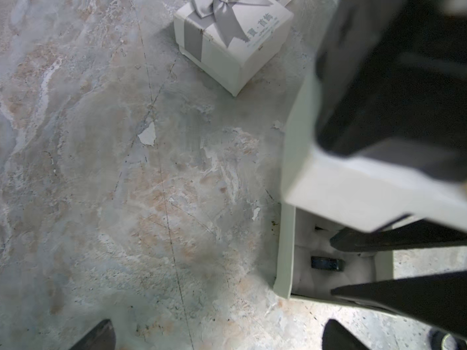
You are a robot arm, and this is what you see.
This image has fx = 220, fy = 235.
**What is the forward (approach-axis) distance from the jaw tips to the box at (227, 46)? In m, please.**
Roughly 0.149 meters ahead of the tips.

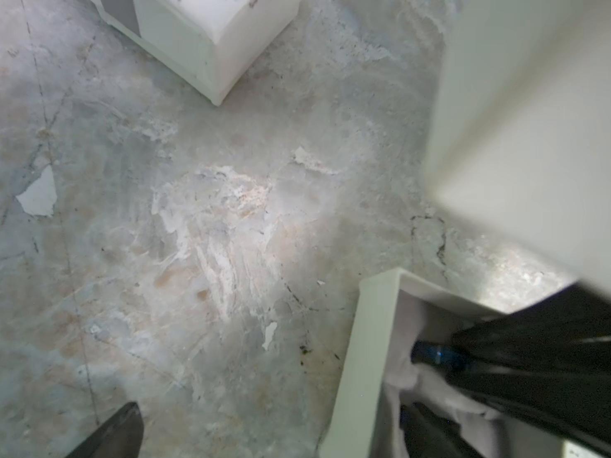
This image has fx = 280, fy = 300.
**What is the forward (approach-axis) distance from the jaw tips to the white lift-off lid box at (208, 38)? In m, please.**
Roughly 0.067 meters ahead of the tips.

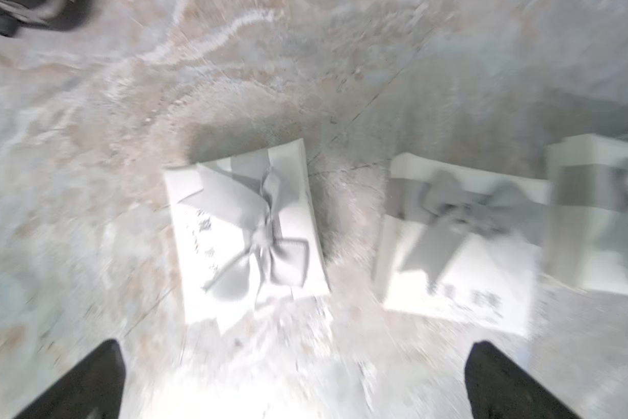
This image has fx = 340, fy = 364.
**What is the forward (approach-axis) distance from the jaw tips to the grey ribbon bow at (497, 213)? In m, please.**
Roughly 0.084 meters ahead of the tips.

